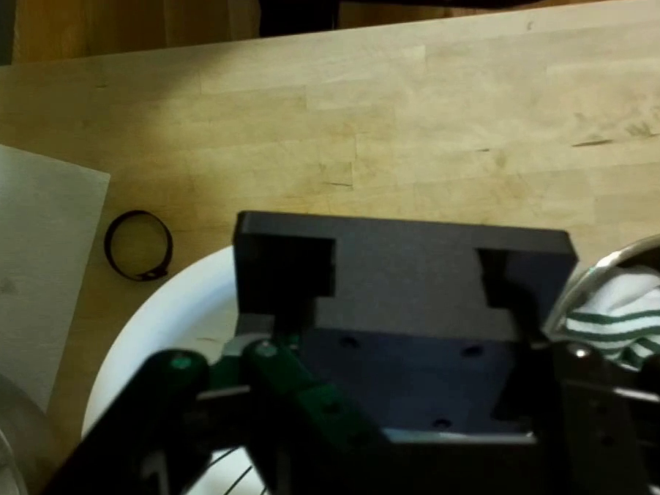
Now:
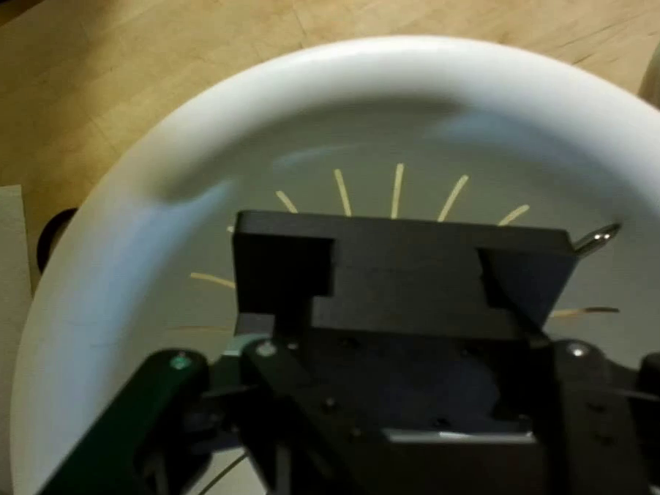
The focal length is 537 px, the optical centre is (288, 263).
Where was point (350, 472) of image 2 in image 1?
on the gripper
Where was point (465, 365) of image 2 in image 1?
moved
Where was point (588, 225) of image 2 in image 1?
hidden
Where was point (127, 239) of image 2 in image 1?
[208, 293]
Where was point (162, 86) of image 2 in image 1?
[242, 149]
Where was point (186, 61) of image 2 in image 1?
[267, 139]
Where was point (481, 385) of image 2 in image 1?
moved
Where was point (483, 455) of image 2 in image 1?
on the gripper
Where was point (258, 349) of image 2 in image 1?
on the gripper
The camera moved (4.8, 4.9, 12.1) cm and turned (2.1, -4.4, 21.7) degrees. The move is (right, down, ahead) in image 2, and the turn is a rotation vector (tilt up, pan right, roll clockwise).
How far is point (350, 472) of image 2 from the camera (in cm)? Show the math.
Match in image 1: it moves with the camera, so can't triangulate
Estimated depth ≈ 7.8 cm
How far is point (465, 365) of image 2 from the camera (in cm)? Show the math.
Match in image 1: it moved, so can't triangulate
Estimated depth ≈ 13.2 cm
